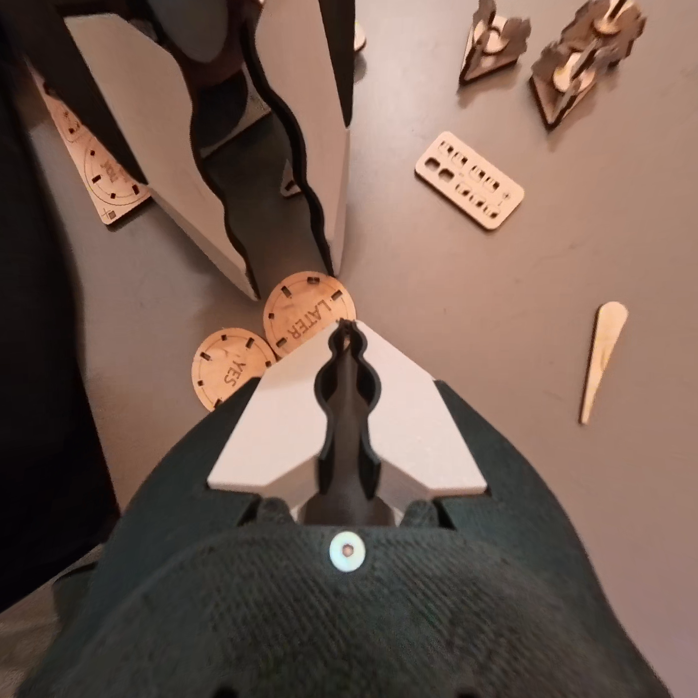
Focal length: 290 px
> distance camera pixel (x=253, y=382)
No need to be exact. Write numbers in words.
Four inches.
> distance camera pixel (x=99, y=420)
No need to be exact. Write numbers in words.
Seven inches.
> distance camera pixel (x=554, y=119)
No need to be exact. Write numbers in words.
Six inches.
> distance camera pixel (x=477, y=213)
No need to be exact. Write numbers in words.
Six inches.
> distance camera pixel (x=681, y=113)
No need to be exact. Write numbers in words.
Five inches.
